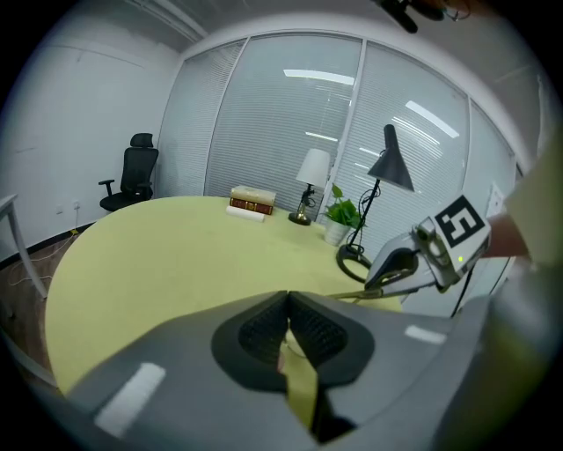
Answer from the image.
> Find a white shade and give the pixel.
<314, 167>
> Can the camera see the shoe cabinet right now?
nope
